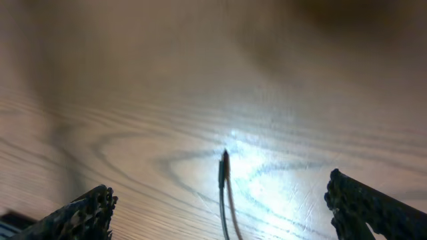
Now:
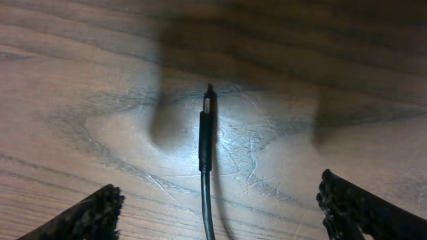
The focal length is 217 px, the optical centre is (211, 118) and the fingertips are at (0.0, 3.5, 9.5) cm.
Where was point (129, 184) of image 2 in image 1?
[186, 197]
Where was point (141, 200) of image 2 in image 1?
[191, 207]
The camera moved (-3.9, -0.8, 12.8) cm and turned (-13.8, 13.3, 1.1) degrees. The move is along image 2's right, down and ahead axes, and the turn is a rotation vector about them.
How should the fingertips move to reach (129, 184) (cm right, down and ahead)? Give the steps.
Match in image 1: (186, 197)
Lens distortion: small
Without the rotation = (186, 197) rotated by (13.8, -13.3, -1.1) degrees = (136, 145)
Disparity in y = 145 - 184 = -39 px
Pixels from centre = 145 - 118 = 27 px
Depth = (focal length × move down - pixels from centre × move ahead) / disparity = (217 × (-0.8) - 27 × 12.8) / (-39) = (-173.6 - 345.6) / (-39) = -519.2 / (-39) = 13.3 cm
Right of the camera = (x - centre x) × depth / focal length = (129 - 211) × 13.3 / 217 = -5.0 cm
Down from the camera = (y - centre y) × depth / focal length = (184 - 118) × 13.3 / 217 = 4.0 cm
Offset = (right, down, depth) - fingertips = (-5.0, 4.0, 13.3) - (0.0, 3.5, 9.5) = (-5.0, 0.5, 3.8) cm
Between the fingers? no
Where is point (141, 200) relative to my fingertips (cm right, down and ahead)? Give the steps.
Match in image 1: (191, 207)
Lens distortion: small
Without the rotation = (191, 207) rotated by (13.8, -13.3, -1.1) degrees = (142, 154)
Disparity in y = 154 - 200 = -46 px
Pixels from centre = 154 - 118 = 36 px
Depth = (focal length × move down - pixels from centre × move ahead) / disparity = (217 × (-0.8) - 36 × 12.8) / (-46) = (-173.6 - 460.8) / (-46) = -634.4 / (-46) = 13.8 cm
Right of the camera = (x - centre x) × depth / focal length = (141 - 211) × 13.8 / 217 = -4.5 cm
Down from the camera = (y - centre y) × depth / focal length = (200 - 118) × 13.8 / 217 = 5.2 cm
Offset = (right, down, depth) - fingertips = (-4.5, 5.2, 13.8) - (0.0, 3.5, 9.5) = (-4.5, 1.7, 4.3) cm
Between the fingers? no
